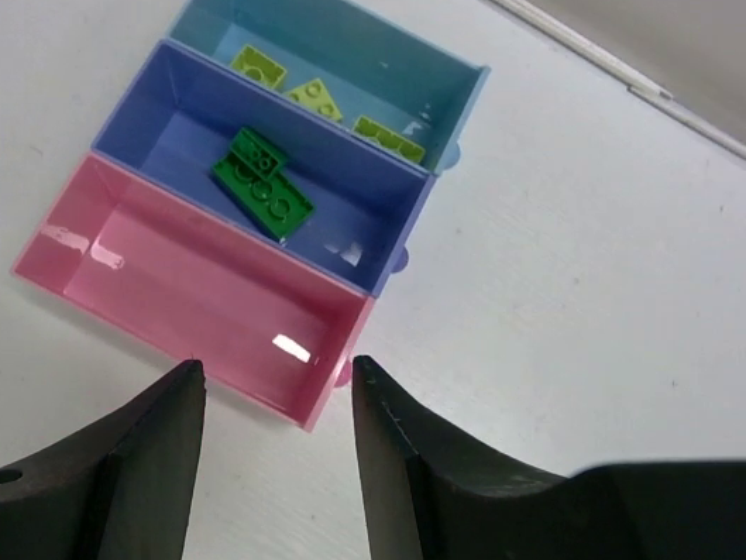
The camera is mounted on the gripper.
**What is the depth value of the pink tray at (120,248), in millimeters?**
Roughly 345 millimeters

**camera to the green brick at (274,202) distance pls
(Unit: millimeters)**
Roughly 345 millimeters

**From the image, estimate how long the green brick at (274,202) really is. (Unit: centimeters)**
Roughly 6.4 centimeters

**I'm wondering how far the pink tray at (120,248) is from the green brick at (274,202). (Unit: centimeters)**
Roughly 9.9 centimeters

